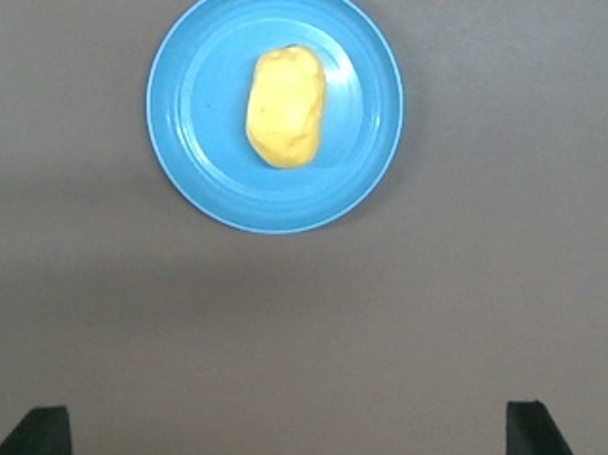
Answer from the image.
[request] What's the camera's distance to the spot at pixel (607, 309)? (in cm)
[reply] approximately 59.6 cm
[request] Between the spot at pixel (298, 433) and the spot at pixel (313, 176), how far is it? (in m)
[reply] approximately 0.214 m
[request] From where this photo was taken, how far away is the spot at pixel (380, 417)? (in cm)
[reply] approximately 62.3 cm
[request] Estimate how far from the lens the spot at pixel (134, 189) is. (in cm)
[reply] approximately 60.1 cm
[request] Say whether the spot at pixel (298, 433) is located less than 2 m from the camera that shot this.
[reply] yes
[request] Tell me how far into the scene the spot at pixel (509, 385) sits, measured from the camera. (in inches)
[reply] approximately 24.1 in
